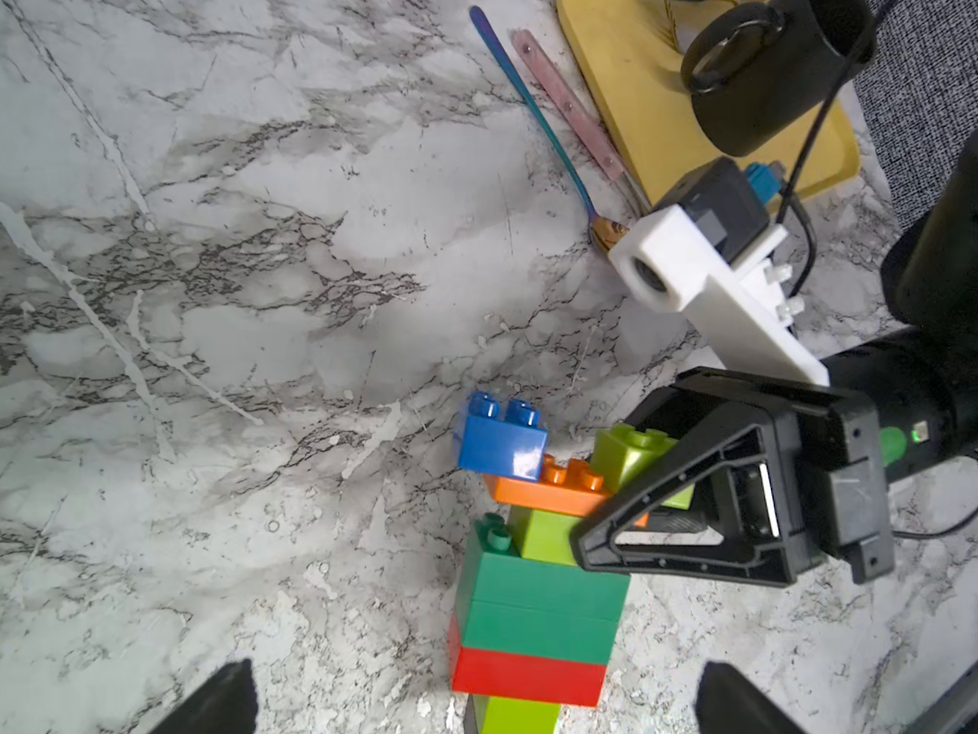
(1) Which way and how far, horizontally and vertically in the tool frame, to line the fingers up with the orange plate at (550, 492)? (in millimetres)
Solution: right by 30 mm, down by 20 mm
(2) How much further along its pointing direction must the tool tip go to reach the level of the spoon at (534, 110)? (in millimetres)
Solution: 315 mm
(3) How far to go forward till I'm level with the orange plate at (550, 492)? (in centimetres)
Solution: 8.7 cm
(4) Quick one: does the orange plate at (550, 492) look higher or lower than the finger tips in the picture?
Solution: higher
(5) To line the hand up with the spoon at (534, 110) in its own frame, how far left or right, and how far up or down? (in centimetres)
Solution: right by 4.5 cm, up by 10.5 cm
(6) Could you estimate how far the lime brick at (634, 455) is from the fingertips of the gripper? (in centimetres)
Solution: 11.2 cm
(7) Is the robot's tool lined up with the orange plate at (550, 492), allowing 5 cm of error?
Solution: yes
